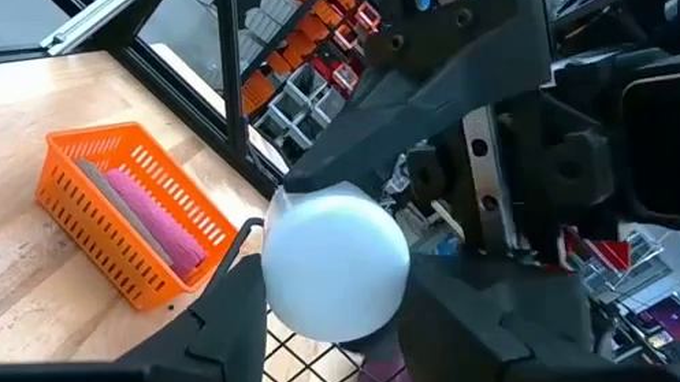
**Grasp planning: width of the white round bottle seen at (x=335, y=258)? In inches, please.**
1.2 in

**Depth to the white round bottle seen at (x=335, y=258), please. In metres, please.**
0.094 m

